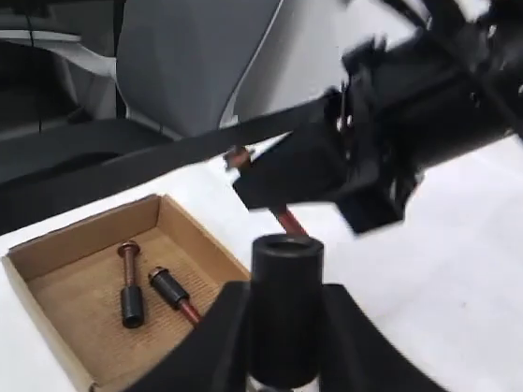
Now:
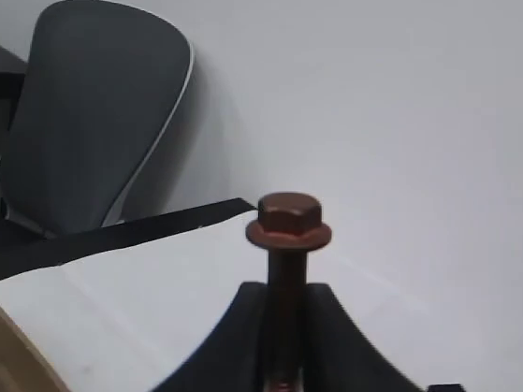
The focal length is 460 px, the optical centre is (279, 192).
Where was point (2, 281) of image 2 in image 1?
[161, 176]
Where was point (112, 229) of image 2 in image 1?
[240, 127]
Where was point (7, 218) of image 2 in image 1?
[128, 118]
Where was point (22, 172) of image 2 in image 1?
[138, 74]
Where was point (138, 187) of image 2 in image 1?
[244, 83]
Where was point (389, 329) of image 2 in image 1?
[521, 218]
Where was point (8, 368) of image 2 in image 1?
[188, 251]
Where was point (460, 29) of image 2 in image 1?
out of view
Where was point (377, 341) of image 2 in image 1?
[509, 229]
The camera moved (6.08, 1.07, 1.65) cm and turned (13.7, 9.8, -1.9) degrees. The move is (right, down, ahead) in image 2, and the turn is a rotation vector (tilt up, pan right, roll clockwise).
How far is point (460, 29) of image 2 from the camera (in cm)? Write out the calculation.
In image 1: out of view, so can't triangulate
Depth by eye ≈ 60.5 cm
